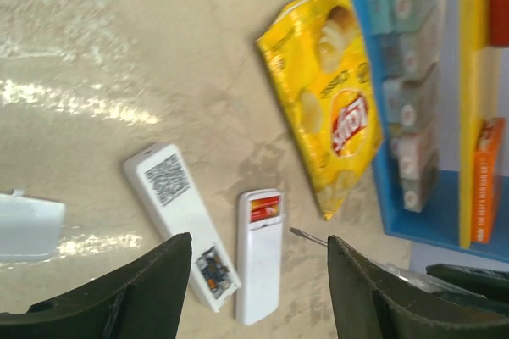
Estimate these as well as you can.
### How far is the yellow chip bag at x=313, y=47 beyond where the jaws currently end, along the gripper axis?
The forward distance from the fingertips along the gripper's axis to the yellow chip bag at x=313, y=47 is 10.5 in.

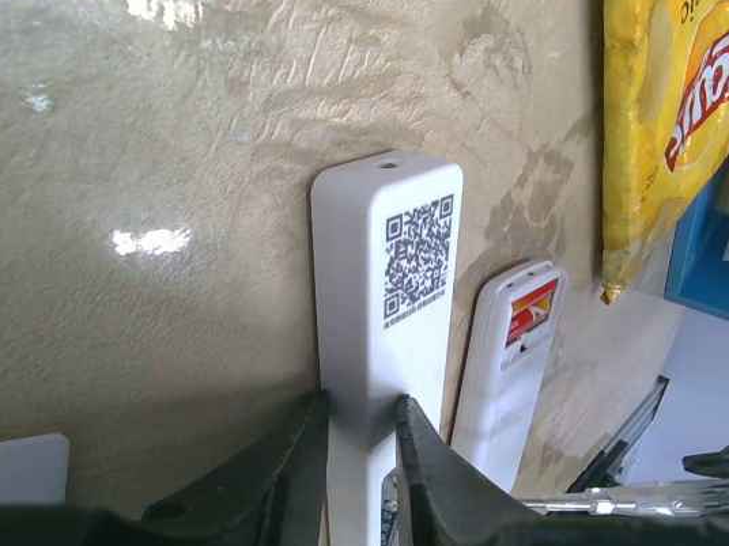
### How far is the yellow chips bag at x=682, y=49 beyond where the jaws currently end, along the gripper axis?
The forward distance from the fingertips along the gripper's axis to the yellow chips bag at x=682, y=49 is 6.6 in.

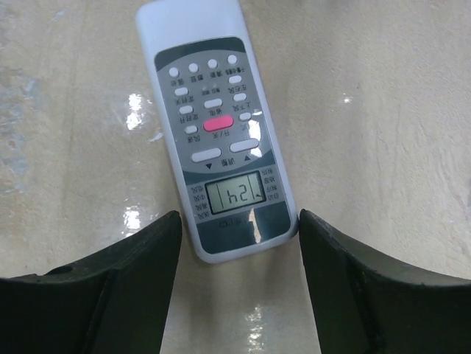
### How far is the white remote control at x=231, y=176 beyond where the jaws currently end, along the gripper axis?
The forward distance from the fingertips along the gripper's axis to the white remote control at x=231, y=176 is 0.4 in.

